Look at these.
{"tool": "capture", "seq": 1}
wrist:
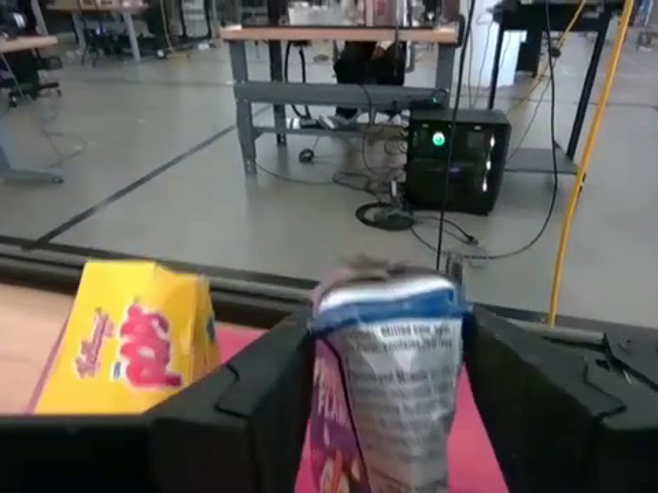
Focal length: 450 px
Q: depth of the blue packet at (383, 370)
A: ~9 cm.
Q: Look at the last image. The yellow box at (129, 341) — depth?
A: ~9 cm.
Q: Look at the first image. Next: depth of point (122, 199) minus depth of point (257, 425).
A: ~245 cm.
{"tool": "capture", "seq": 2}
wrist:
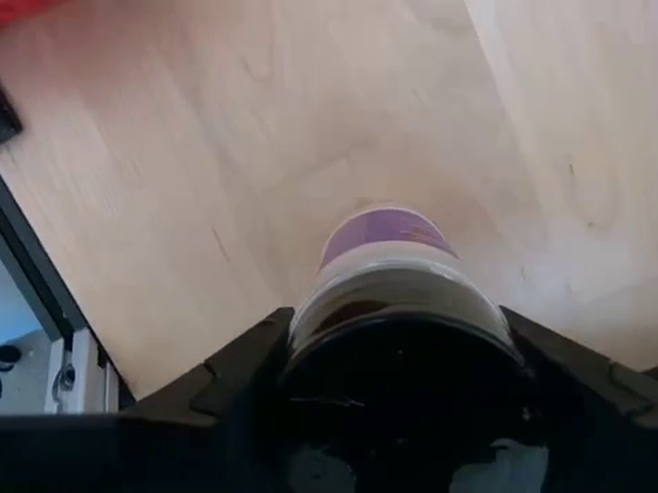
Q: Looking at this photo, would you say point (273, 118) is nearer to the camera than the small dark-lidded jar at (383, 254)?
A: Nope.
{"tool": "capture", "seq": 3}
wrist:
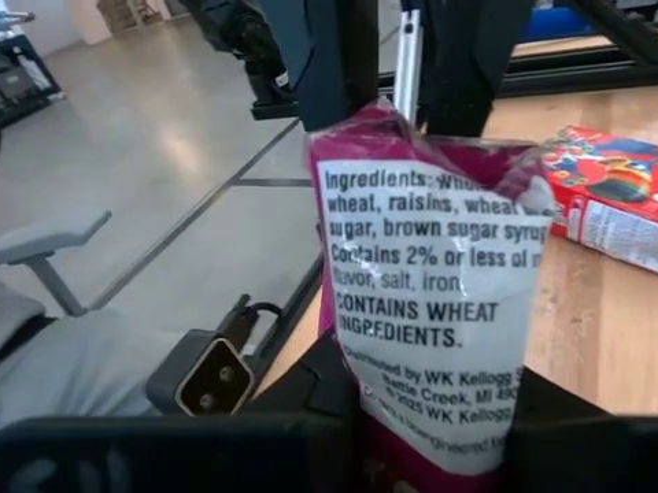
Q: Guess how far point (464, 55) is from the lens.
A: ~8 cm.
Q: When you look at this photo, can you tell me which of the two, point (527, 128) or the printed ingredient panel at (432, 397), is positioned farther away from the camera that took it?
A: Point (527, 128).
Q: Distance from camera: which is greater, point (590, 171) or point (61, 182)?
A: Point (61, 182).
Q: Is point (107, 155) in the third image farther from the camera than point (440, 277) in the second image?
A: Yep.
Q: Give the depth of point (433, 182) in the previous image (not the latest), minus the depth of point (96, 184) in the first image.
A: -254 cm.
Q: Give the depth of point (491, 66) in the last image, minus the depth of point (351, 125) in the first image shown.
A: -269 cm.
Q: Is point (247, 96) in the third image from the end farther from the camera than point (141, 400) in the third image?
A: Yep.
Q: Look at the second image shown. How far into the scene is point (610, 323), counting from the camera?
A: ~18 cm.
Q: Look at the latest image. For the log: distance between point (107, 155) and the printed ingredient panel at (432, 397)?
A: ~392 cm.
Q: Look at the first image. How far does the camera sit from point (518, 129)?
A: ~308 cm.
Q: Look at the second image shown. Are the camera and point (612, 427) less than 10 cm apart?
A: Yep.
